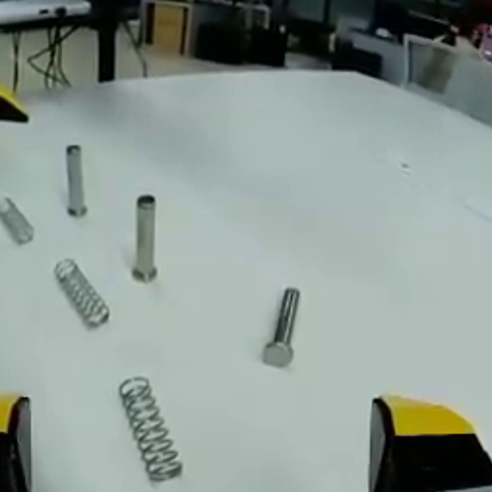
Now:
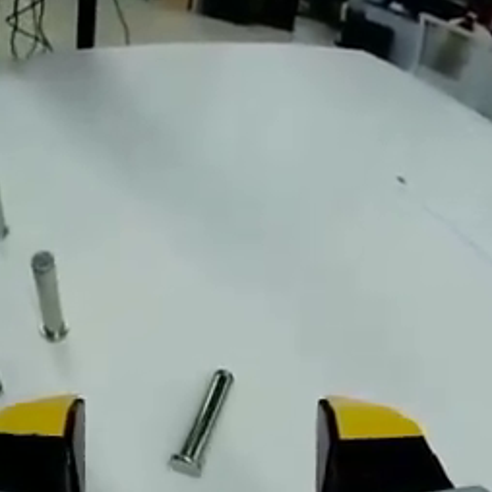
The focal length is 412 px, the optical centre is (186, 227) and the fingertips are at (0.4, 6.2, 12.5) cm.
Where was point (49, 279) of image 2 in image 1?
[149, 220]
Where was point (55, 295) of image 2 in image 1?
[152, 233]
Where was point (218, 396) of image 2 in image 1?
[292, 305]
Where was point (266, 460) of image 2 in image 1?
[335, 379]
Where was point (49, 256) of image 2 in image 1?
[151, 197]
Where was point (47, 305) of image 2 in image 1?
[144, 245]
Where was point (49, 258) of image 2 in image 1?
[151, 199]
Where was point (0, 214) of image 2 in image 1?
[81, 193]
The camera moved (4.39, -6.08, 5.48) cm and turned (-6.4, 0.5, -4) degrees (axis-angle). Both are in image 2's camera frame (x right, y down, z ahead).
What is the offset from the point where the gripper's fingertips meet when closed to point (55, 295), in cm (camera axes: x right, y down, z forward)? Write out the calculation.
Match in image 1: (152, 233)
Lens distortion: small
With the camera's turn undone = (152, 233) rotated by (6.4, -0.5, 4) degrees = (149, 184)
Shift in y = 184 - 295 = -111 px
Pixels from centre = 184 - 227 = -43 px
Depth = (focal length × move down - pixels from centre × move ahead) / shift = (412 × (-6.08) - (-43) × 5.48) / (-111) = (-2504.96 - (-235.64)) / (-111) = -2269.32 / (-111) = 20.4 cm
Right of the camera ≈ -6.8 cm
Down from the camera ≈ 3.5 cm
From the fingertips = (right, down, depth) - fingertips = (-6.8, 3.5, 20.4) - (0.4, 6.2, 12.5) = (-7.2, -2.7, 7.9) cm
Would the fingertips close on that exact spot? no
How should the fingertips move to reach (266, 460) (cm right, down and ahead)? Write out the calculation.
Match in image 1: (335, 379)
Lens distortion: too large to triangulate
Depth ≈ 17.8 cm
Right of the camera ≈ 3.9 cm
Down from the camera ≈ 11.5 cm
From the fingertips = (right, down, depth) - fingertips = (3.9, 11.5, 17.8) - (0.4, 6.2, 12.5) = (3.5, 5.3, 5.3) cm
Would the fingertips close on that exact spot? no
